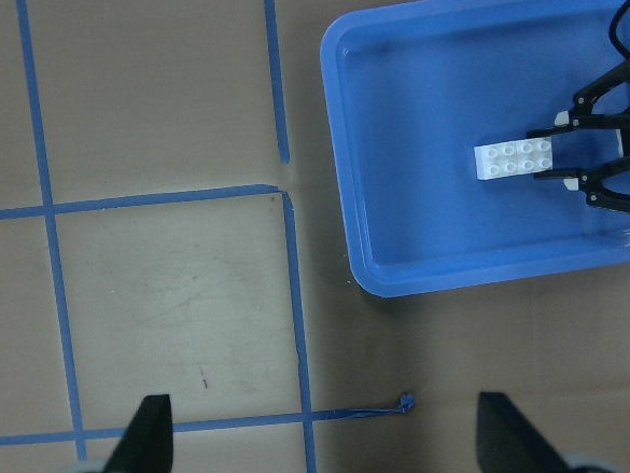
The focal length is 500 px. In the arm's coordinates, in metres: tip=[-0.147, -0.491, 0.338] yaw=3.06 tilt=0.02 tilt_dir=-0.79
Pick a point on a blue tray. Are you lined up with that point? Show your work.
Blue tray: at (430, 80)
Spot straight below the gripper: (307, 245)
Error right in the image ≈ 0.122 m
Error up in the image ≈ 0.162 m
Image right, in the arm's axes = (cos(yaw), sin(yaw)) = (cos(3.06), sin(3.06)) = (-0.997, 0.082)
Image up, in the arm's axes = (-sin(yaw), cos(yaw)) = (-0.082, -0.997)
Move = error right * image right + error up * image up = 0.122 * (-0.997, 0.082) + 0.162 * (-0.082, -0.997) = (-0.135, -0.152) m
Goal = tip + move = (-0.147, -0.491) + (-0.135, -0.152) = (-0.282, -0.643) m
Distance to move = sqrt((-0.135)^2 + (-0.152)^2) = 0.203 m
Lined up (within 0.02 m)? 0.203 >= 0.02, so no
